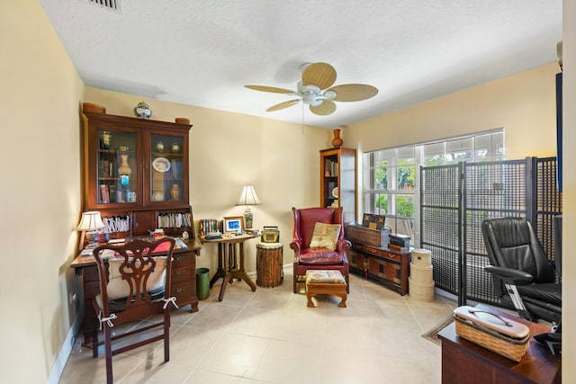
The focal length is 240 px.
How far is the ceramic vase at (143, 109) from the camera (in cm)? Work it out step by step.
Edges: (133, 110), (151, 111)
Real span ~ 21.6 cm
Span in pixels = sqrt((151 - 133)**2 + (111 - 110)**2) = 18 px
Depth = focal length * real span / span in pixels = 240 * 21.6 / 18 = 288.0 cm
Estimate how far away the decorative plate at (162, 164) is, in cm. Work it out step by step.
Edges: (151, 164), (170, 164)
Real span ~ 23.3 cm
Span in pixels = 170 - 151 = 19 px
Depth = focal length * real span / span in pixels = 240 * 23.3 / 19 = 294.3 cm
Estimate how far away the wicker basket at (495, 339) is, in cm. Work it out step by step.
Edges: (455, 331), (527, 350)
Real span ~ 33.9 cm
Span in pixels = sqrt((527 - 455)**2 + (350 - 331)**2) = 74 px
Depth = focal length * real span / span in pixels = 240 * 33.9 / 74 = 109.9 cm
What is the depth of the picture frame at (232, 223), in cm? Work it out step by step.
Edges: (223, 224), (244, 224)
Real span ~ 30.7 cm
Span in pixels = 244 - 223 = 21 px
Depth = focal length * real span / span in pixels = 240 * 30.7 / 21 = 350.9 cm
